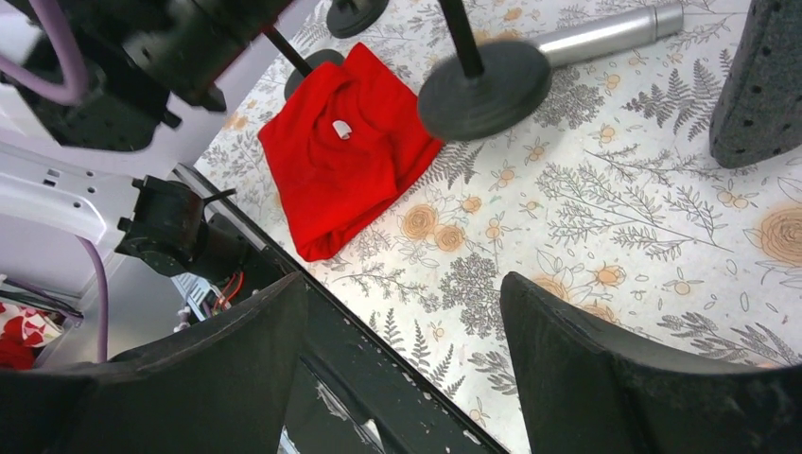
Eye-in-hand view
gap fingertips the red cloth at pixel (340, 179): 32.2 centimetres
